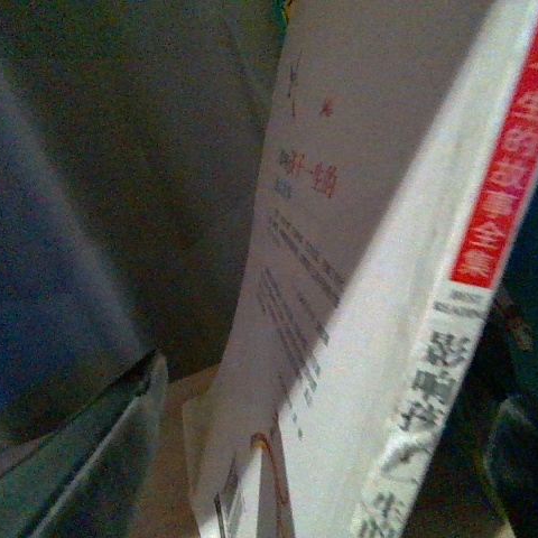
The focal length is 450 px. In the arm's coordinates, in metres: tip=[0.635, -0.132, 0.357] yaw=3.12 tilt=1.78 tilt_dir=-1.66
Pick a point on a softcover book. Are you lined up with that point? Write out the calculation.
Softcover book: at (385, 291)
Spot straight below the gripper: (310, 369)
Error right in the picture ≈ 0.016 m
Error up in the picture ≈ -0.023 m, ignoring height (the point only appears above the landing spot because of the viewpoint)
Picture right, in the arm's axes = (cos(yaw), sin(yaw)) = (cos(3.12), sin(3.12)) = (-1.000, 0.022)
Picture up, in the arm's axes = (-sin(yaw), cos(yaw)) = (-0.022, -1.000)
Move = error right · picture right + error up · picture up = 0.016 · (-1.000, 0.022) + (-0.023) · (-0.022, -1.000) = (-0.015, 0.023) m
New position = tip + move = (0.635, -0.132) + (-0.015, 0.023) = (0.620, -0.109) m
Distance to move = √((-0.015)² + 0.023²) = 0.027 m
Lined up (within 0.02 m)? 0.027 ≥ 0.02, so no
